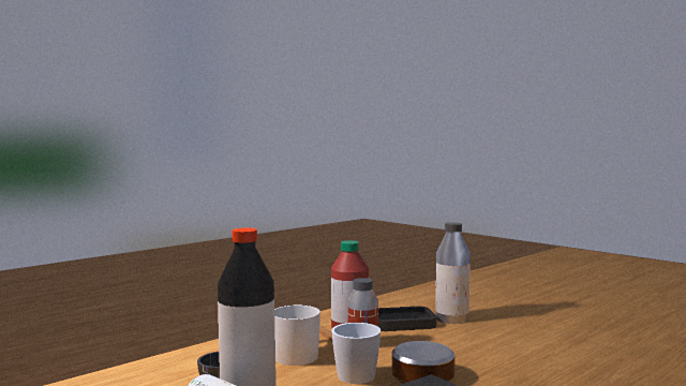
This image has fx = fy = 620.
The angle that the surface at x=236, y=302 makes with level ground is 90 deg.
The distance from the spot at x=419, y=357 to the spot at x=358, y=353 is 8.1 centimeters.
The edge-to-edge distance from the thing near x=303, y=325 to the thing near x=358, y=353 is 4.5 centimeters.
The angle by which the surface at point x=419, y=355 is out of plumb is 89 deg.
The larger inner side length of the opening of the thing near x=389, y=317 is 9.0 centimeters.
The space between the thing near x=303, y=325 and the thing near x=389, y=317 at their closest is 12.5 centimeters.
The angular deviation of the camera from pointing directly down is 84 deg.
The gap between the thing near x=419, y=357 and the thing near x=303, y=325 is 11.4 centimeters.
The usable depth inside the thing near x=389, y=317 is 0.8 centimeters.
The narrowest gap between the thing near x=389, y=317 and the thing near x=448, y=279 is 0.9 centimeters.
